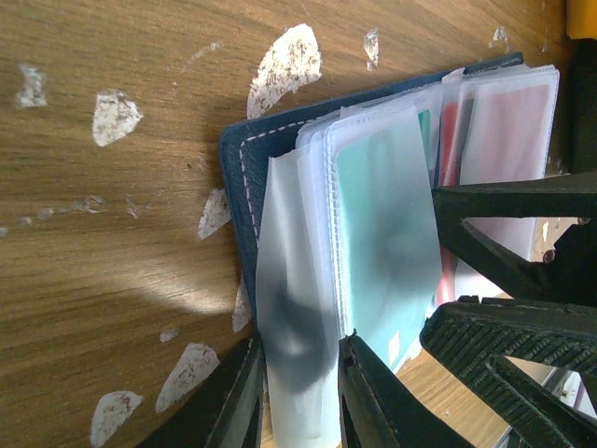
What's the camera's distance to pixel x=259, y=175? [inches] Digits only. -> 3.0
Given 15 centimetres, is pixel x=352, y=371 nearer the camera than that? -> yep
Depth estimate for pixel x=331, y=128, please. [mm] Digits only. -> 76
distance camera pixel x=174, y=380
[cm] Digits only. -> 8.3
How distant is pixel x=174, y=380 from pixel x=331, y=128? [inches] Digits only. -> 2.6
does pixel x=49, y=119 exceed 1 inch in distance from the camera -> yep
